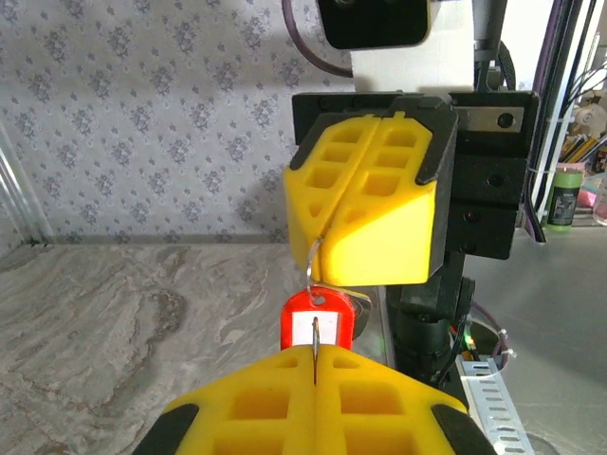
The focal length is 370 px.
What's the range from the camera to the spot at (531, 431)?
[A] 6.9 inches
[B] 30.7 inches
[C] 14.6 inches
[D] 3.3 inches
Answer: [C] 14.6 inches
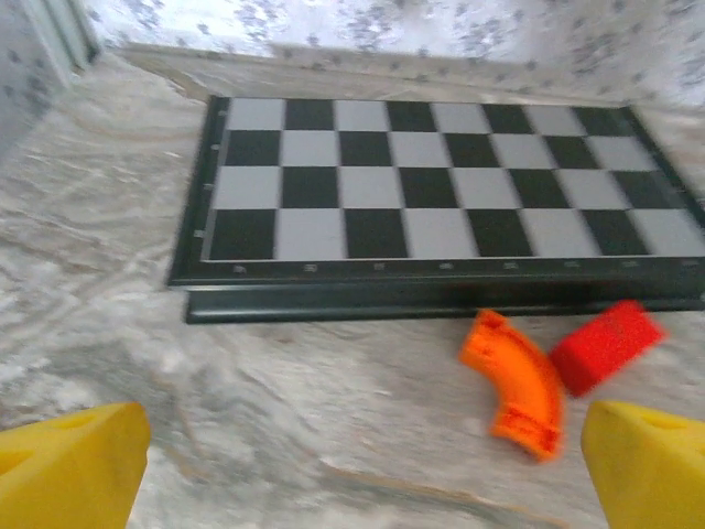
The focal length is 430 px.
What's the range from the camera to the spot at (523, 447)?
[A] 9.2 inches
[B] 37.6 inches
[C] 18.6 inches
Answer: [A] 9.2 inches
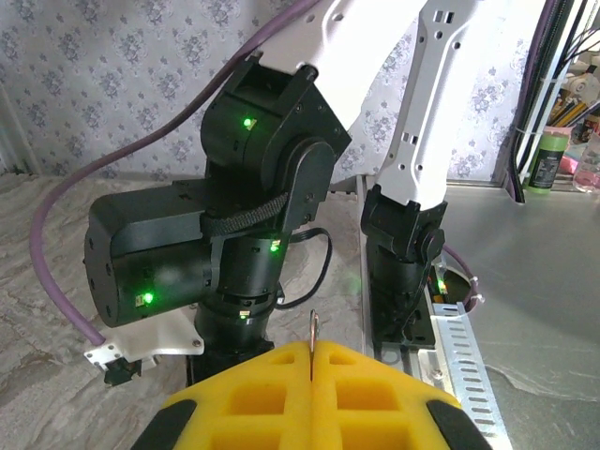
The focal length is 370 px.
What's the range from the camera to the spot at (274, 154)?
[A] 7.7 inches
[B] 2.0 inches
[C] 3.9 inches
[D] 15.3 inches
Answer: [A] 7.7 inches
